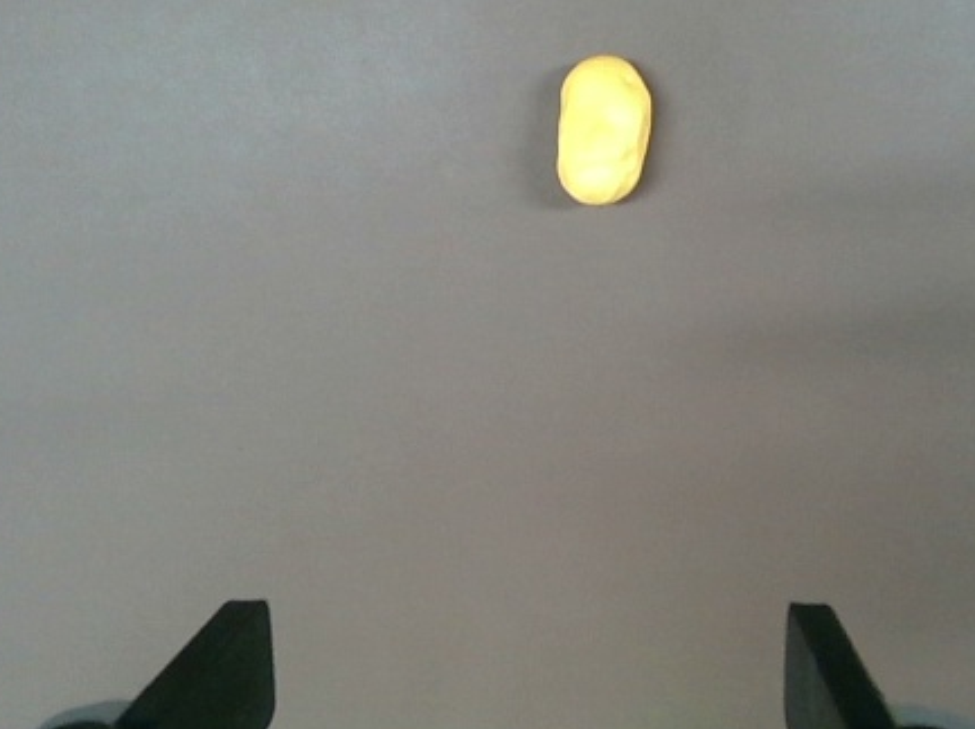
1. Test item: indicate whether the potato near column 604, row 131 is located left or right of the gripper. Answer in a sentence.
With the gripper as reference, the potato near column 604, row 131 sits to the right.
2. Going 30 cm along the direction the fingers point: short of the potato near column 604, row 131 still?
yes
